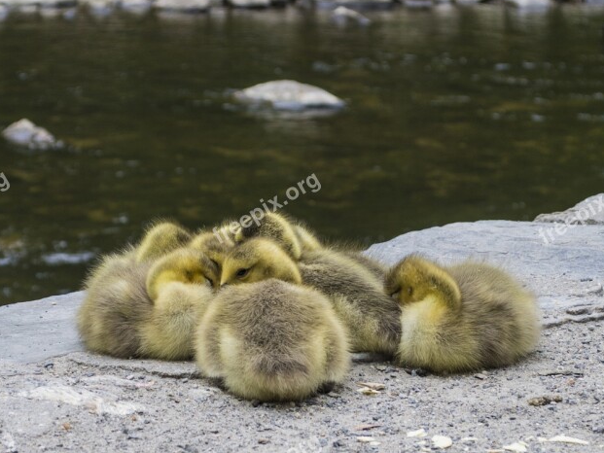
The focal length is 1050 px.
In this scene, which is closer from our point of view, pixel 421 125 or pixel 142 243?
pixel 142 243

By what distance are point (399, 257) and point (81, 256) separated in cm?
568

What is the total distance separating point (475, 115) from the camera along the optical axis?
17.7 meters

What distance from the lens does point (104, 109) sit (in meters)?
17.5

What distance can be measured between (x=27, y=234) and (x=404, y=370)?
26.5ft

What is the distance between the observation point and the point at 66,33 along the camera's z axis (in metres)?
23.7

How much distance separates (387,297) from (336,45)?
60.3ft

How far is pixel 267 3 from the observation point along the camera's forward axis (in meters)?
29.2

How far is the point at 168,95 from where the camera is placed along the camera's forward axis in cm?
1850

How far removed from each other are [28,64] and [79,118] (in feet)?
13.2

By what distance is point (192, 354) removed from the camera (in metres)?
5.30

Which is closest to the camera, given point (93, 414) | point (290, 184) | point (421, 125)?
point (93, 414)

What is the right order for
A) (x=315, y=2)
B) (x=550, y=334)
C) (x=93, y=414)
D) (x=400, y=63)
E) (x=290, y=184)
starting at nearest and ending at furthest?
(x=93, y=414)
(x=550, y=334)
(x=290, y=184)
(x=400, y=63)
(x=315, y=2)

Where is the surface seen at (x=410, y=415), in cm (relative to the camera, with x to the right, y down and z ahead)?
(48, 83, 459)

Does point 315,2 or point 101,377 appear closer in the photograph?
point 101,377

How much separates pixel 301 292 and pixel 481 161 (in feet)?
35.6

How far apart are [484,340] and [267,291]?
1.11 meters

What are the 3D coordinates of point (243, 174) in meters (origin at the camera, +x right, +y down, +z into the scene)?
(-0.81, -0.72, 14.54)

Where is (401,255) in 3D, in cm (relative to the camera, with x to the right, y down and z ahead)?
(68, 20, 718)

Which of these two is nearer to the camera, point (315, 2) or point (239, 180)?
point (239, 180)

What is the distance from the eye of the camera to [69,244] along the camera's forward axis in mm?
12142

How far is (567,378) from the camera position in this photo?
505cm

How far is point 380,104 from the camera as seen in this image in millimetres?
18223
